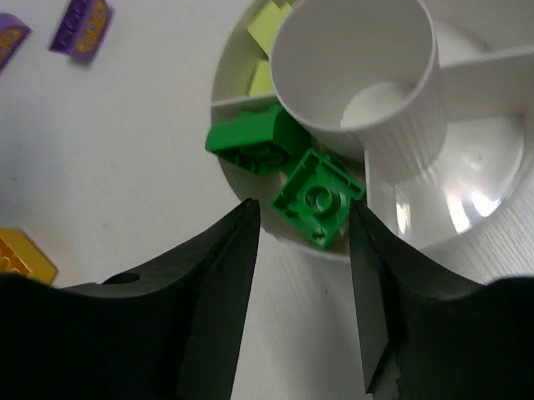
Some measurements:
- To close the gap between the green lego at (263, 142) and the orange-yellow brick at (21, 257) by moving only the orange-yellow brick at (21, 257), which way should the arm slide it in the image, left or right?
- right
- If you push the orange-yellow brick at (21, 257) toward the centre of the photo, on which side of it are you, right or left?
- left
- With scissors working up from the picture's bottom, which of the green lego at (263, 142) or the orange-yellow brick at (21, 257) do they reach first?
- the orange-yellow brick
